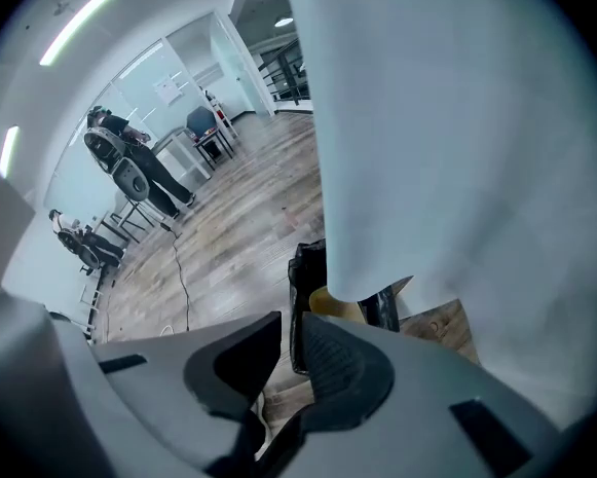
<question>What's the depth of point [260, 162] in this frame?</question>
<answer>140.0 cm.</answer>
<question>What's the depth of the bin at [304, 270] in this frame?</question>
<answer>36.7 cm.</answer>
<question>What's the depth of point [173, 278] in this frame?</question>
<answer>98.3 cm.</answer>
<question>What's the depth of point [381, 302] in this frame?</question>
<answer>25.1 cm.</answer>
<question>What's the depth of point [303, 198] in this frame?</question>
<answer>90.0 cm.</answer>
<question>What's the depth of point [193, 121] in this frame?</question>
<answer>150.2 cm.</answer>
